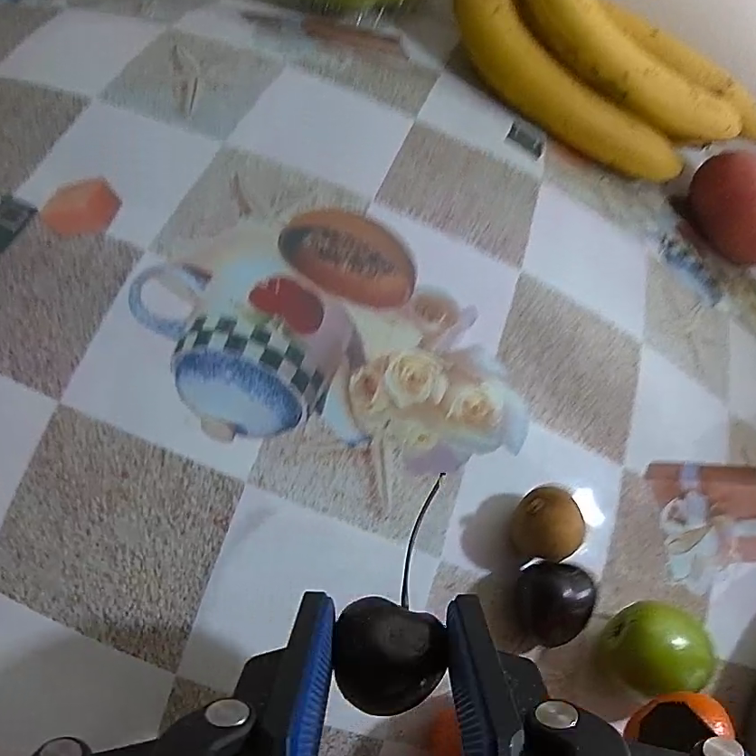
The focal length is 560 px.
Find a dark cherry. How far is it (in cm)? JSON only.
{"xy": [389, 654], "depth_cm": 11.5}
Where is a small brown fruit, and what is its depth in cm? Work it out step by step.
Location: (545, 522)
Edges: (509, 544), (580, 508)
Span in the image = sqrt((580 - 509)^2 + (544 - 508)^2) = 80 px
Real span: about 2.7 cm
Depth = focal length * real span / span in the image = 560 * 2.7 / 80 = 18.9 cm
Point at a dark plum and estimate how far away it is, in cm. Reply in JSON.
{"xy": [552, 602], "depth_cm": 16.7}
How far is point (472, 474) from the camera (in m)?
0.192
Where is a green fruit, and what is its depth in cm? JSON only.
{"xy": [656, 647], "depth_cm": 16.4}
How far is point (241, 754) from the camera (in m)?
0.072
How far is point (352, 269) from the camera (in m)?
0.197
